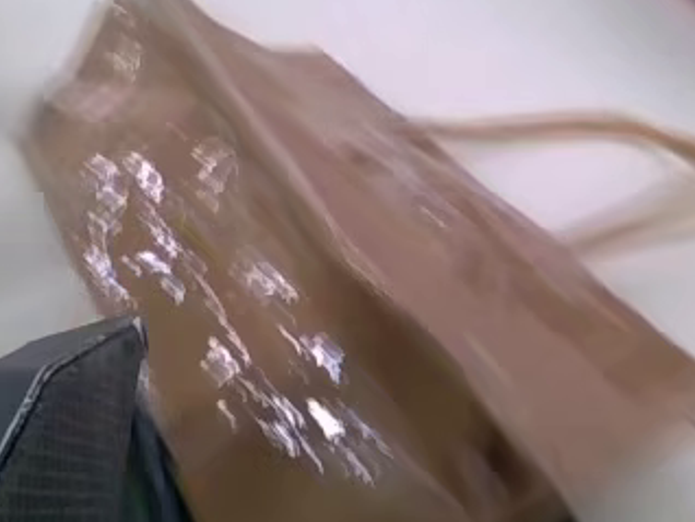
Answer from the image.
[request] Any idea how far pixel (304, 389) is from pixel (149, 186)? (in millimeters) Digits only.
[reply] 73
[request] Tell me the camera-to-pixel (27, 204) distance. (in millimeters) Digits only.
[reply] 243
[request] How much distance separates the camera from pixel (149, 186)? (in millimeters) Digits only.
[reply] 207
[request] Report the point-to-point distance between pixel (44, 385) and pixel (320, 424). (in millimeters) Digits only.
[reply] 92
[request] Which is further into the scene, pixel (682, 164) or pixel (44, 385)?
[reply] pixel (682, 164)
